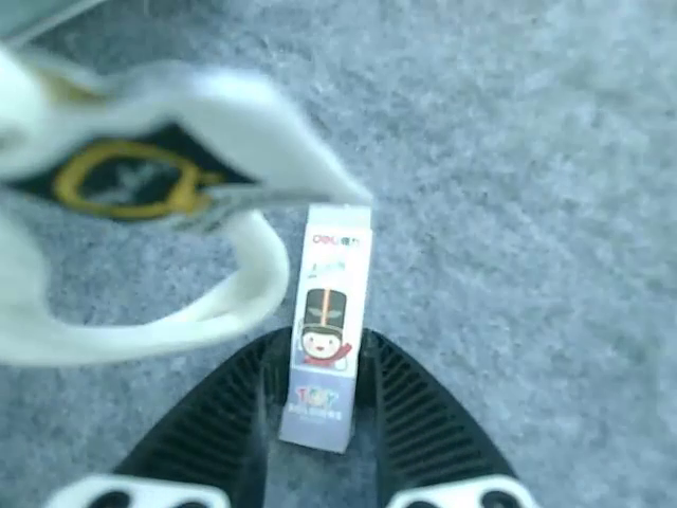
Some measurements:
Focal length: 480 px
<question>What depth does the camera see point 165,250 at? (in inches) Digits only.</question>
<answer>5.5</answer>
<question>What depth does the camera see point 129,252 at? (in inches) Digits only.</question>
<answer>5.6</answer>
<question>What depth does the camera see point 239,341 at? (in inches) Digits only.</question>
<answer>5.0</answer>
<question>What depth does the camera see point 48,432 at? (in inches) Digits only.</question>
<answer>5.6</answer>
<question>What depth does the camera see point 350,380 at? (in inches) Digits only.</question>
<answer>4.4</answer>
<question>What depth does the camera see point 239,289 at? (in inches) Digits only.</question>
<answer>4.9</answer>
